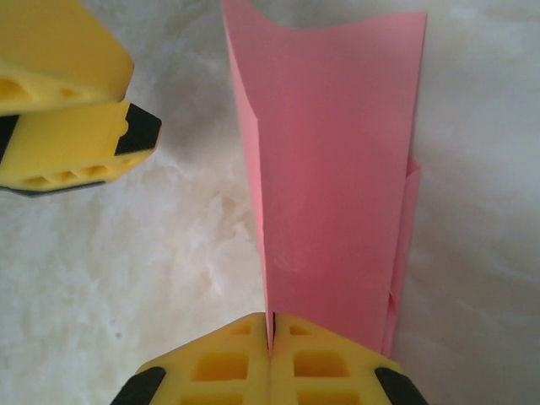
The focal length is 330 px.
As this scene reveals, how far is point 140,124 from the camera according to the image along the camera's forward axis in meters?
0.134

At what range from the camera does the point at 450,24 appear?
11.6 cm

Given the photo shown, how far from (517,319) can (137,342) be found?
0.168 m

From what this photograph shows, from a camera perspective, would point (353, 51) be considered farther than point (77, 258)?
No

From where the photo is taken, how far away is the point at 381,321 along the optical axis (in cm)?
10.6

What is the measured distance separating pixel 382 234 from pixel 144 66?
0.706ft

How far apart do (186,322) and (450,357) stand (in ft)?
0.370

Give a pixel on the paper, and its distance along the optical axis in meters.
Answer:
(337,169), 0.126 meters

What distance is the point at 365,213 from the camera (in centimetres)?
11.6

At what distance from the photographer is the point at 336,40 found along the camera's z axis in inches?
5.54

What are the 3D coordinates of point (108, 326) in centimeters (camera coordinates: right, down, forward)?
(-9.6, 7.1, 19.4)

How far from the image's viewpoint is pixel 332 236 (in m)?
0.121

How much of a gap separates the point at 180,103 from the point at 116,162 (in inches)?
3.32

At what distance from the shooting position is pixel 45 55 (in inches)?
3.16

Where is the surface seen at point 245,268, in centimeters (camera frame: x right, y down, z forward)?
(-1.0, 2.7, 14.4)

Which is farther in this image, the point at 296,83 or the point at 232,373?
the point at 296,83

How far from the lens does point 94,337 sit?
20.0cm

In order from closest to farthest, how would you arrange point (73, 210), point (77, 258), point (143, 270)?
point (143, 270) → point (77, 258) → point (73, 210)
